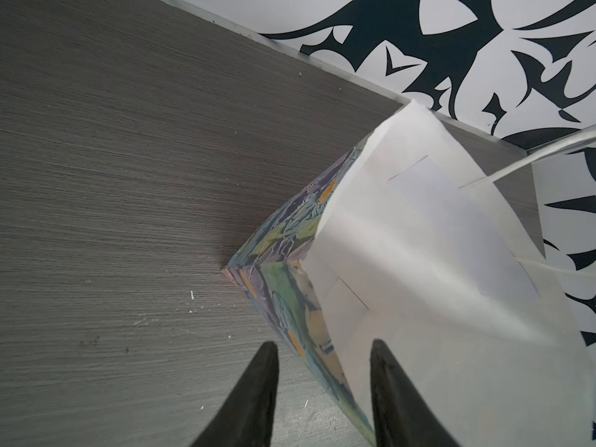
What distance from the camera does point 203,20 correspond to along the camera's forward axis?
36.9 cm

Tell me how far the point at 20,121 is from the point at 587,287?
1068 mm

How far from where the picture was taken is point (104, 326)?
27.5 cm

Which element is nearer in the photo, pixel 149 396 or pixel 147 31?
pixel 149 396

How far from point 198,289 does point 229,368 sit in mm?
97

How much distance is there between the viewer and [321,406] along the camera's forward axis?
1.147 ft

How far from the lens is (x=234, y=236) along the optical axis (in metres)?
0.337

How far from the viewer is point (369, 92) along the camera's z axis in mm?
474

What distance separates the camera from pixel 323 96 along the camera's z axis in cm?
43.0

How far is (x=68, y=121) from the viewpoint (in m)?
0.291

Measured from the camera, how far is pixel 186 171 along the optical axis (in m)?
0.328

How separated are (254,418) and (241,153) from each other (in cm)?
33.0

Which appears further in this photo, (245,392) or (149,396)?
(149,396)

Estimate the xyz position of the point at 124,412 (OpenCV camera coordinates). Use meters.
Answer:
(-0.174, 0.179, 0.271)

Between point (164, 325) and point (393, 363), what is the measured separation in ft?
0.942

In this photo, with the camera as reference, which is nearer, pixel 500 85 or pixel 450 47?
pixel 450 47

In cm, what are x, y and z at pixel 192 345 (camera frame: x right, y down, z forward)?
(-12.1, 13.2, 30.1)

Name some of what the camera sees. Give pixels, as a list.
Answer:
- gift bag [419, 270]
